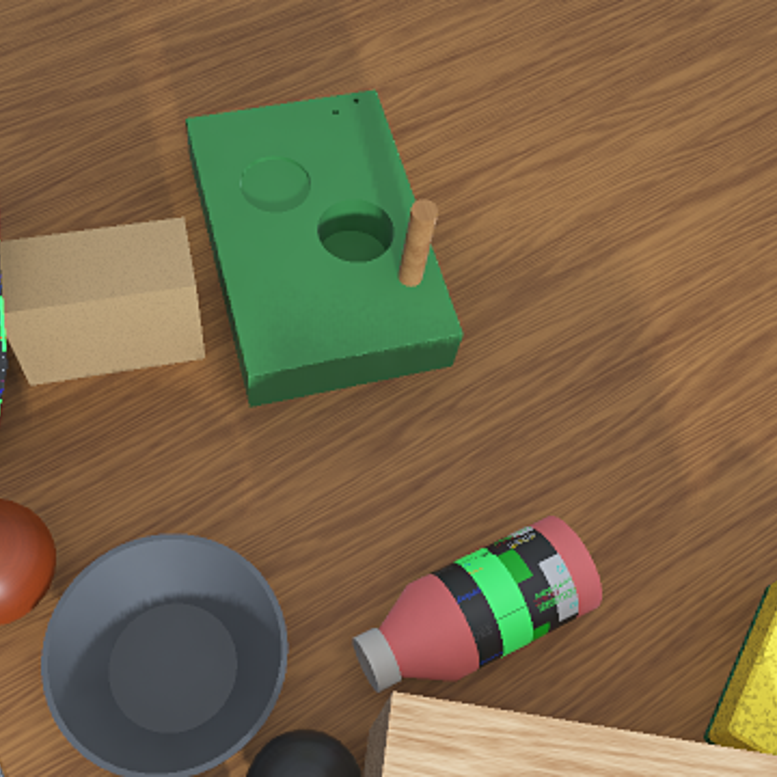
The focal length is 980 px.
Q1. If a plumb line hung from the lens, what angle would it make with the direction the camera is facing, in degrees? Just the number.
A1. 28

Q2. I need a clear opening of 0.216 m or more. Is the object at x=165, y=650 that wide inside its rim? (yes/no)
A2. no

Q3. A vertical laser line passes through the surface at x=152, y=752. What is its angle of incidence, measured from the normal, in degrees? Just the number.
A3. 59

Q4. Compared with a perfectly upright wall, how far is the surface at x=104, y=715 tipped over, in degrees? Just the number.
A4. 31

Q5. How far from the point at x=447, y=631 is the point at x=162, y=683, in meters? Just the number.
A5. 0.156

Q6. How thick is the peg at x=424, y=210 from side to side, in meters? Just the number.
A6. 0.015

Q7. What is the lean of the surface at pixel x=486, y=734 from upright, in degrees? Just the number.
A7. 90

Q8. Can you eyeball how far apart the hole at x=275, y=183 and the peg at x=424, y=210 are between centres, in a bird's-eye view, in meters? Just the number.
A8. 0.108

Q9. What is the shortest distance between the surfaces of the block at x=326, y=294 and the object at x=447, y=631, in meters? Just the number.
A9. 0.119

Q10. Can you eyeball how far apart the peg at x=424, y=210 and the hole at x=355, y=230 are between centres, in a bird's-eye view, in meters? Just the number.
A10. 0.047

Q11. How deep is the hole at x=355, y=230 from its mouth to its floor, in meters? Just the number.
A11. 0.034

